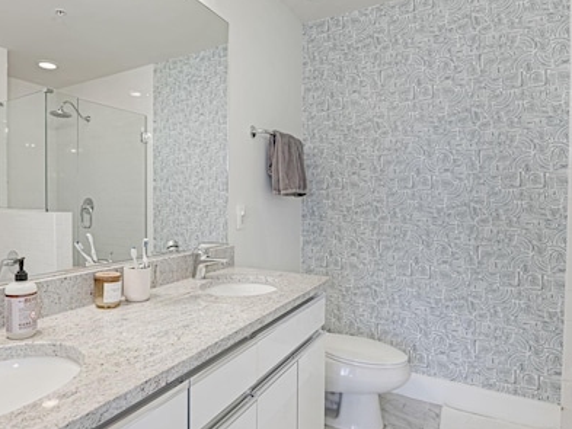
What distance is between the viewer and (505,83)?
7.77ft

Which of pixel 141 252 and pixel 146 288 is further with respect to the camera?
pixel 141 252

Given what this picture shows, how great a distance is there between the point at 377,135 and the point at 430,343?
1.31 meters

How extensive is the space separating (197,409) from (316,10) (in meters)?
2.53

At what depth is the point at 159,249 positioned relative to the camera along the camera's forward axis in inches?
62.1

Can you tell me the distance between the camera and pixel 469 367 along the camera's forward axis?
2.46 m

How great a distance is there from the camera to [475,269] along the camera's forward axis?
244 centimetres

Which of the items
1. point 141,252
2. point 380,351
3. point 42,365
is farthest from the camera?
point 380,351

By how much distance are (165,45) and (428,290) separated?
2018mm

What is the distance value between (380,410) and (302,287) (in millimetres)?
1210

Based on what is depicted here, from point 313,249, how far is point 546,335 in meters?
1.31

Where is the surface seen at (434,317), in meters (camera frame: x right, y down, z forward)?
(0.85, 0.62, 2.53)

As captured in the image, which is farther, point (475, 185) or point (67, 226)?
point (475, 185)

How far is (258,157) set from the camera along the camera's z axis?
2.20 meters

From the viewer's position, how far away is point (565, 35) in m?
2.28

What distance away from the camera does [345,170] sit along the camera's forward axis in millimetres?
2681

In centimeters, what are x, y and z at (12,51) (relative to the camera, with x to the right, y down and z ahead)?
(-77, -46, 97)

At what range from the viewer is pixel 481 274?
95.7 inches

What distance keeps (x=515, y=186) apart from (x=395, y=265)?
76 centimetres

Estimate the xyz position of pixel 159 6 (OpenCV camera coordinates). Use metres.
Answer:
(-0.52, -0.85, 1.51)

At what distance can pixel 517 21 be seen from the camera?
2349mm

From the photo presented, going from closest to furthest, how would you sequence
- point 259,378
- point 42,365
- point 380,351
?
1. point 42,365
2. point 259,378
3. point 380,351
